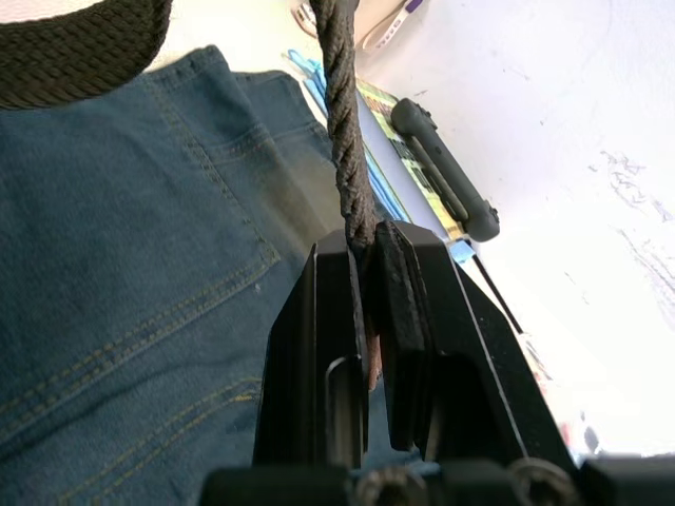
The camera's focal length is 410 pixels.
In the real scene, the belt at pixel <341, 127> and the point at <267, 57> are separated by 47.0 centimetres, point to point.
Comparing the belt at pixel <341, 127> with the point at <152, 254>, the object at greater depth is the point at <152, 254>.
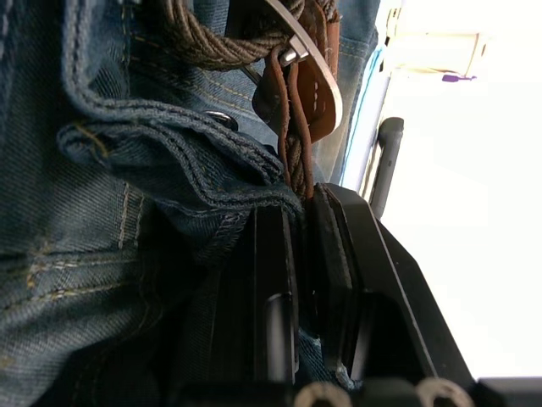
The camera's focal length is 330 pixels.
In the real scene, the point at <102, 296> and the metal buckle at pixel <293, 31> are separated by 8.1 centimetres, point to point.
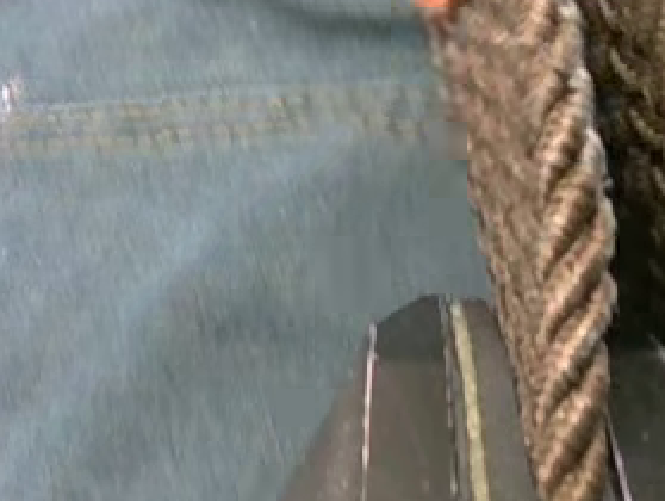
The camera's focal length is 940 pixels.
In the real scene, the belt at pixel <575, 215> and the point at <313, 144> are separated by 9.3 centimetres, point to point.
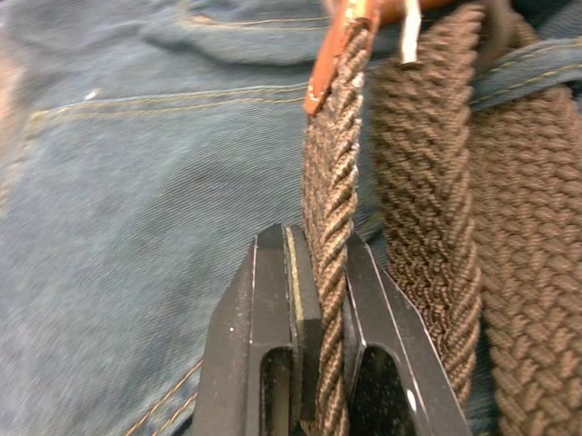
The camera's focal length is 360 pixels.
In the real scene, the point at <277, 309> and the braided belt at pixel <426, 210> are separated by 4.5 centimetres, point to point.
